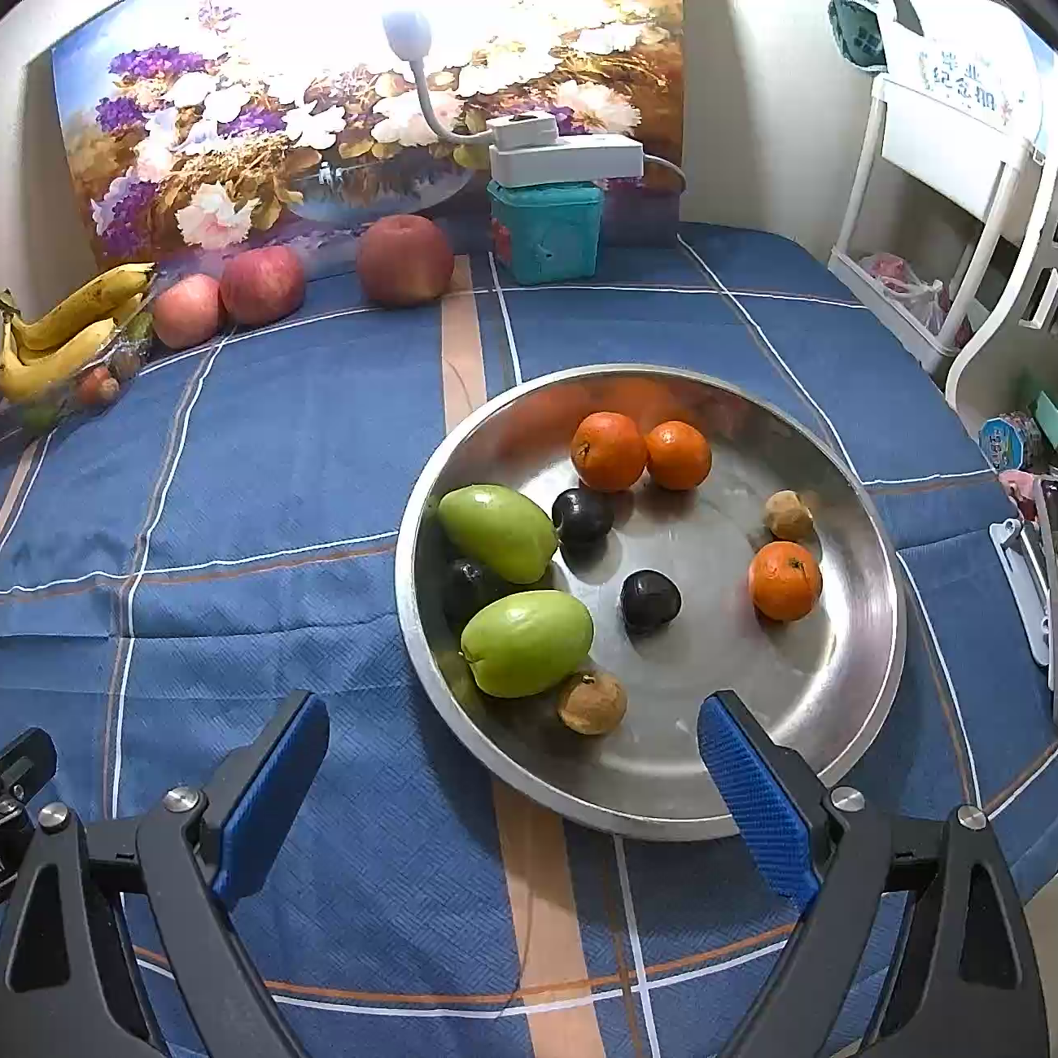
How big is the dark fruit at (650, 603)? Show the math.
Real size ~ 2.5 cm
Edge pixels: (642, 571), (657, 627)
Size in the image = sqrt((657 - 642)**2 + (627 - 571)**2) = 58 px
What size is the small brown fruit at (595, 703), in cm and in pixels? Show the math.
Real size ~ 2.6 cm
Edge pixels: (558, 703), (627, 703)
Size in the image = 627 - 558 = 69 px
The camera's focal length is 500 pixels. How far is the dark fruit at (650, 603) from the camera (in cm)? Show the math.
Depth = focal length * real size / size in the image = 500 * 2.5 / 58 = 21.6 cm
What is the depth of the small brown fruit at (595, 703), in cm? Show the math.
Depth = focal length * real size / size in the image = 500 * 2.6 / 69 = 18.8 cm
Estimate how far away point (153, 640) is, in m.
0.22
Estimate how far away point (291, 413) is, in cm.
29.1
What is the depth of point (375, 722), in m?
0.20
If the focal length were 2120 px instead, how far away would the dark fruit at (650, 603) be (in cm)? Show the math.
Depth = focal length * real size / size in the image = 2120 * 2.5 / 58 = 91.4 cm
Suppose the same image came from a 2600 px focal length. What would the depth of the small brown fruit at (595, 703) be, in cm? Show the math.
Depth = focal length * real size / size in the image = 2600 * 2.6 / 69 = 98.0 cm
